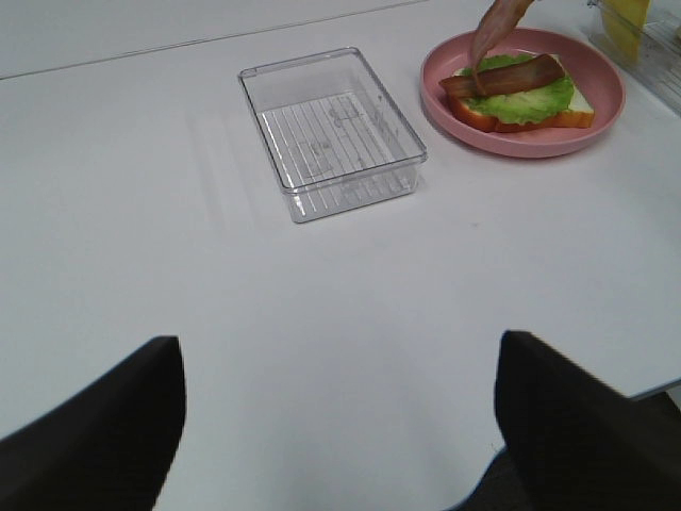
the plate depth value	0.497 meters
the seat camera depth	not visible
the surface at x=570, y=495 distance from the surface at x=360, y=328	0.315 meters
